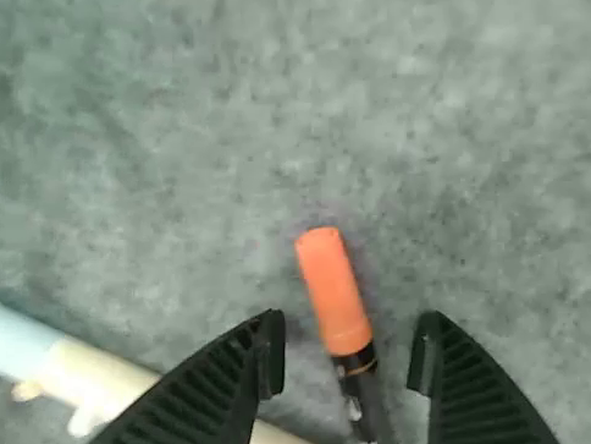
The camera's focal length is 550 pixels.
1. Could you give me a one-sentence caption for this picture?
A robot gripper hovers over an orange and black marker on a grey surface.
2. how far away is the grey carpet at 514,93 from the camera in this shot
4.2 inches
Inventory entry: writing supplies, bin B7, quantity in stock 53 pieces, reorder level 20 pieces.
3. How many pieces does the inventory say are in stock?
53 pieces
4. does the spot at pixel 590,258 sit further than 9 inches away from the lens
Write 1 for yes and 0 for no.
0
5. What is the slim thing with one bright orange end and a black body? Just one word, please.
Marker
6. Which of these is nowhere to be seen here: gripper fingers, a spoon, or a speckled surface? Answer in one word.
Spoon
